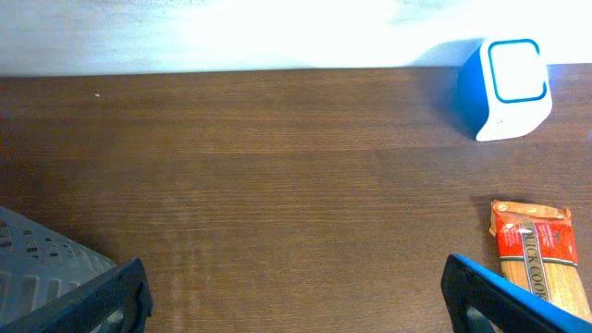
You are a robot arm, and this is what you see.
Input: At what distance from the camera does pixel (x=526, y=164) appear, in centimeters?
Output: The depth is 42.4 cm.
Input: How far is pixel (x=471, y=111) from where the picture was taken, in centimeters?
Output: Somewhere near 43.8 cm.
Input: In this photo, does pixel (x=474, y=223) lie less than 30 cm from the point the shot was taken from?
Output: no
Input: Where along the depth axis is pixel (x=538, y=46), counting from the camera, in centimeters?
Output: About 39.9 cm.
